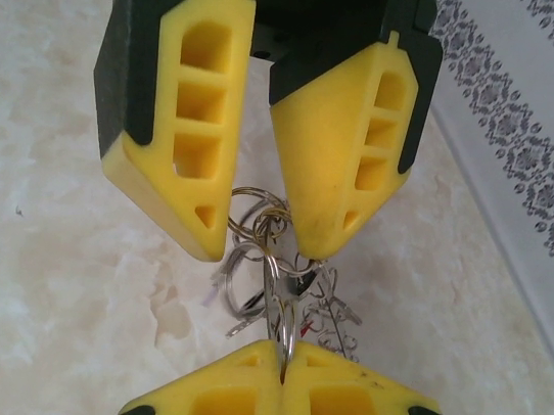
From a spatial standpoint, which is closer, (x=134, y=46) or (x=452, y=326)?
(x=134, y=46)

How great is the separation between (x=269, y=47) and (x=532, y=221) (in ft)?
1.69

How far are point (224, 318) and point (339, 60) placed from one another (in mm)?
235

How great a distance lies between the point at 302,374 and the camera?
73 mm

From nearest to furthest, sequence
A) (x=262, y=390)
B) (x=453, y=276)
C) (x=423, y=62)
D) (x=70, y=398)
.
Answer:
(x=262, y=390) → (x=423, y=62) → (x=70, y=398) → (x=453, y=276)

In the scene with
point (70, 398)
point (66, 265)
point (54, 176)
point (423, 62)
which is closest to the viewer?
point (423, 62)

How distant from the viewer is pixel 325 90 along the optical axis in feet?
0.40

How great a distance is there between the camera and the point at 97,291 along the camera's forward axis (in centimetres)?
27.6

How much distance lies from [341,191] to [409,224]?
37.7cm

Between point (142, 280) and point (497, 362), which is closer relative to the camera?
point (142, 280)

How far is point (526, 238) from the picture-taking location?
0.53 m

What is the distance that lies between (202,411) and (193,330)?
23.2 centimetres

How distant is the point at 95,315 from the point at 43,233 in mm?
69

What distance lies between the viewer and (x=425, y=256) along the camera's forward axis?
447 mm

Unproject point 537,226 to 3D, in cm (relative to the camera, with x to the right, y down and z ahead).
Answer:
(34.1, 2.5, 51.7)

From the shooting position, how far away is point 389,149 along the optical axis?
11.6cm

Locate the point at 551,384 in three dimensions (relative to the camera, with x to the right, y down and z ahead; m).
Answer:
(0.299, 0.193, 0.429)

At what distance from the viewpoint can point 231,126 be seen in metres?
0.09

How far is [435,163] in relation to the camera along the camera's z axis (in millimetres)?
559

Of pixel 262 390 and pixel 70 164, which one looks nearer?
pixel 262 390

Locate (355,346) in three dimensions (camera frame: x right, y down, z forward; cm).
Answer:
(6.7, 11.9, 34.2)

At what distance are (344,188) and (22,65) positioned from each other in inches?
13.80

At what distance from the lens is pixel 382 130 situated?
0.12 m
